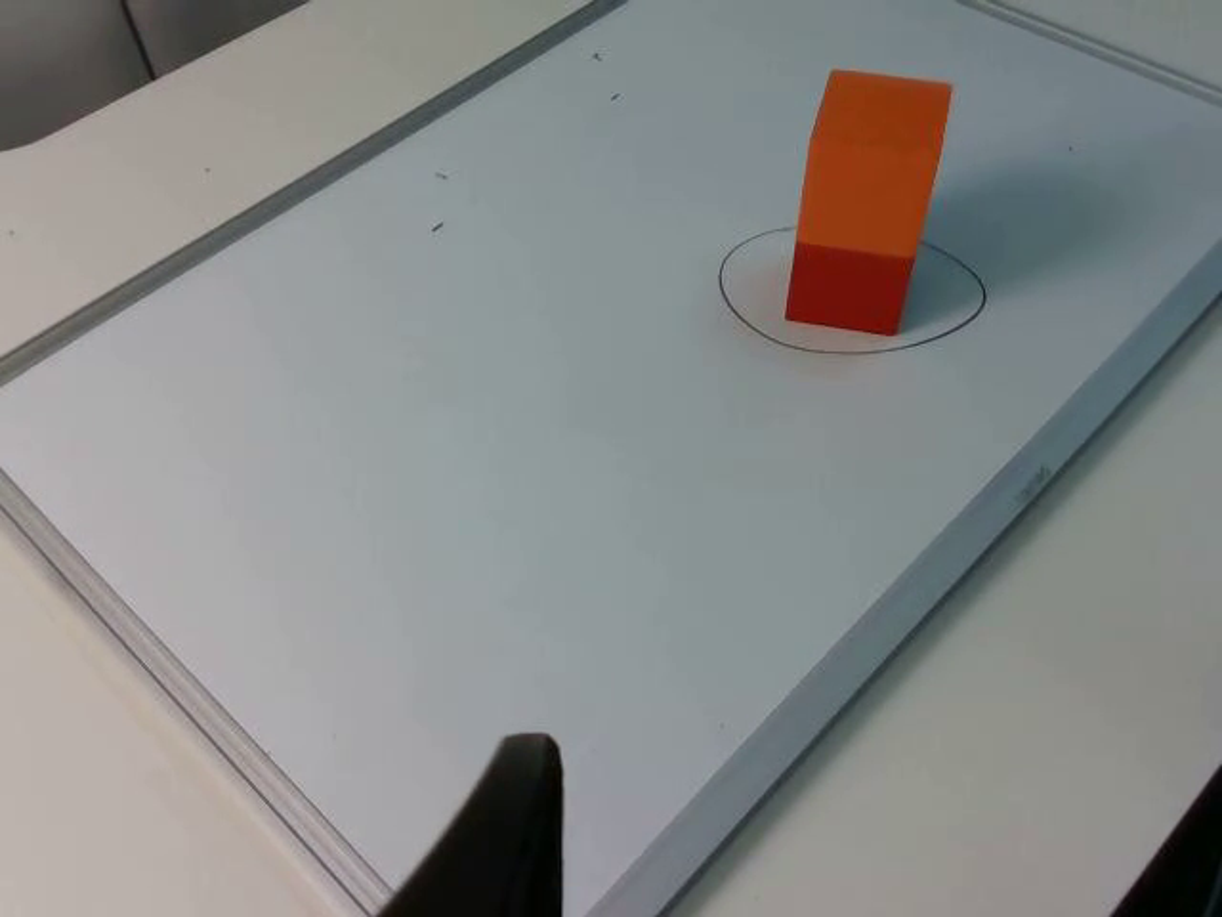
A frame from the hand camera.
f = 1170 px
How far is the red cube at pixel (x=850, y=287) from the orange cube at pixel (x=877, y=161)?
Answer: Straight line: 2.6 inches.
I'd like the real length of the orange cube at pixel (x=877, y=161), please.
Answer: Around 4.2 inches long.
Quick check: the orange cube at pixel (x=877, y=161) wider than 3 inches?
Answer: no
